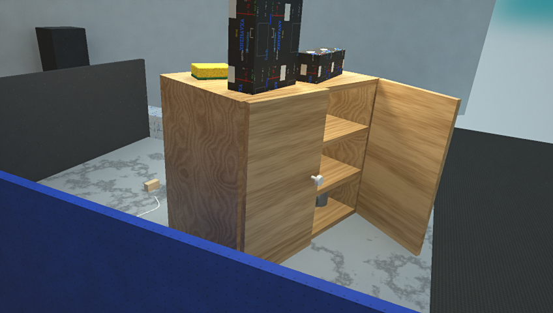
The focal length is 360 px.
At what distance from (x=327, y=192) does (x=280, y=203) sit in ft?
1.163

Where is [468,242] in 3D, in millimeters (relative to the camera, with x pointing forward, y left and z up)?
(2421, -1294, -578)

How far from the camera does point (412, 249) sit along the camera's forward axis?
0.983 metres

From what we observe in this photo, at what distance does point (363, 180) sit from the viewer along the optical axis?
111.4cm

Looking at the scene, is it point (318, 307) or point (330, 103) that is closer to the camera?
point (318, 307)

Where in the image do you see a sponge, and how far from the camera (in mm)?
[209, 71], 819 mm

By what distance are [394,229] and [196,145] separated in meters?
0.612

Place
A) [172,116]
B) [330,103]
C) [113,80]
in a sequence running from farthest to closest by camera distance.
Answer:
1. [113,80]
2. [330,103]
3. [172,116]

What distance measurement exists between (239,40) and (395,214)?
0.653 metres

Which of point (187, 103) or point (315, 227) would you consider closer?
point (187, 103)

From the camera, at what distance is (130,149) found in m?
1.536

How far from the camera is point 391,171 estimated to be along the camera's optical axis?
1009mm

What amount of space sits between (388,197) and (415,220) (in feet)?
0.333

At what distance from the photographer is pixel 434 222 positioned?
2632 millimetres

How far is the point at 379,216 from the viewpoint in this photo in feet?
3.525

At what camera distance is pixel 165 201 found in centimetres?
115.9

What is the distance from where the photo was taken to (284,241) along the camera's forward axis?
2.925ft

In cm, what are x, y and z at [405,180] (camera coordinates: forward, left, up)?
(97.1, -34.8, -6.6)

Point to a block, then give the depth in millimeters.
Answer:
[151,185], 1207 millimeters

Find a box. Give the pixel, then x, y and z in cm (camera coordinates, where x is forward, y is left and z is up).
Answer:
(319, 64), at (84.9, -10.3, 21.7)
